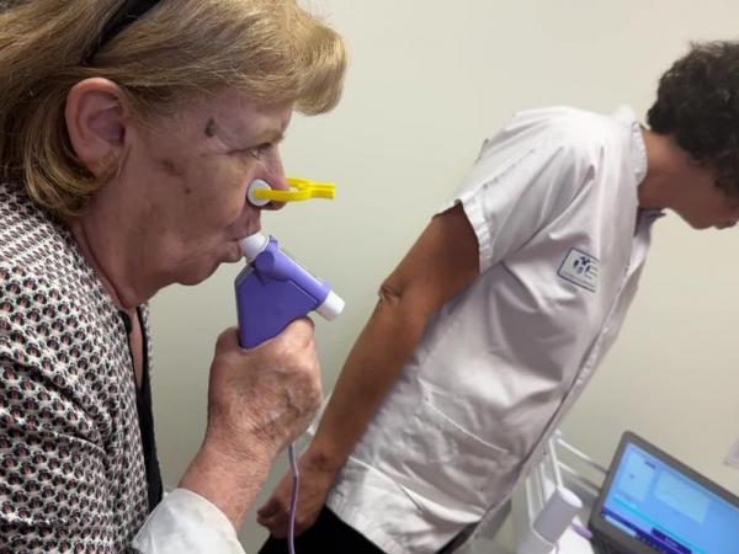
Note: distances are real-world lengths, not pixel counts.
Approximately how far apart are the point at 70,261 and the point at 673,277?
1590 mm

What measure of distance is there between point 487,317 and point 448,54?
2.29ft

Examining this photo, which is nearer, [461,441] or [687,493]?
[461,441]

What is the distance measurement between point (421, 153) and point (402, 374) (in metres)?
0.61

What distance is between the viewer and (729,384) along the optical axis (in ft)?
6.07

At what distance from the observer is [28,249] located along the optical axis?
1.81ft

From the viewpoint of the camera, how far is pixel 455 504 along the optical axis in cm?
128

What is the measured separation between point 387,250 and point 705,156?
2.53ft

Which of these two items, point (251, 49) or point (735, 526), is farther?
point (735, 526)

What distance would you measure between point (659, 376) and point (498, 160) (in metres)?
1.06

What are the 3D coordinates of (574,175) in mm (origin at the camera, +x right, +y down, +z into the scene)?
(336, -166, 1057)

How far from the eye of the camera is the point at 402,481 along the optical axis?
48.0 inches

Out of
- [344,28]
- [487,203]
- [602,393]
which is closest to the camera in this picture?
[487,203]

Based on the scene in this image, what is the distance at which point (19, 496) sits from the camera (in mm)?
516

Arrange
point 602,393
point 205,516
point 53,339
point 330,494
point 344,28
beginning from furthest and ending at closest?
point 602,393 > point 344,28 > point 330,494 > point 205,516 > point 53,339

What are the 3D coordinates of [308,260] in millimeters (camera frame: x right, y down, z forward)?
(-152, -42, 1642)

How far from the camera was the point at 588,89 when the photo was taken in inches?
63.4

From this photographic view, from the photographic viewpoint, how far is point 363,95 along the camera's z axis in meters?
1.52

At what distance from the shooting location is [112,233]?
65 cm

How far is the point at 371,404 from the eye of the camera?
1183 mm

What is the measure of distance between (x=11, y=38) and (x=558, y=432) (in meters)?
1.49

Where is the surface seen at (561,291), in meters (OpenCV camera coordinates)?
(0.33, 0.02, 1.13)

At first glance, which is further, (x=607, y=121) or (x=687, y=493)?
(x=687, y=493)
